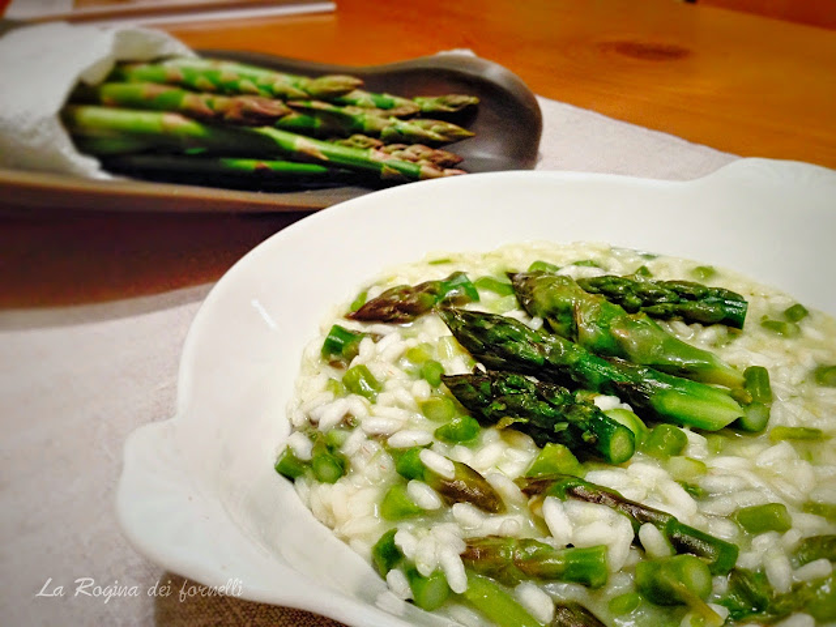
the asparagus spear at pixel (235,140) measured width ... 1.0 centimetres
